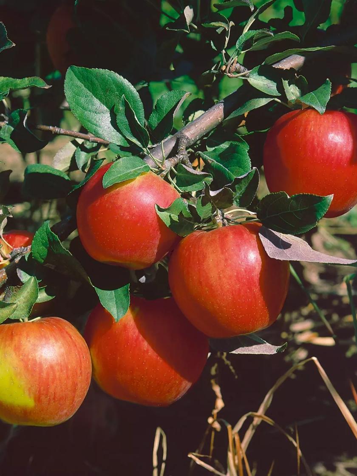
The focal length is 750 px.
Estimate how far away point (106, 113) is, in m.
0.48
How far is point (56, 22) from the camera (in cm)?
61.1
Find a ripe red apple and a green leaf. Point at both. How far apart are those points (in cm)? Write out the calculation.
Ripe red apple: at (146, 352), depth ≈ 48.5 cm
Green leaf: at (100, 100), depth ≈ 47.6 cm
Difference across the image ≈ 16.4 cm
Depth difference = 48.5 − 47.6 = 0.9 cm
Total distance = √(difference across the image² + depth difference²) = √(16.4² + 0.9²) = 16.4 cm
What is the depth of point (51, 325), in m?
0.47
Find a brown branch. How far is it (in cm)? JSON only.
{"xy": [213, 116], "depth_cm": 50.6}
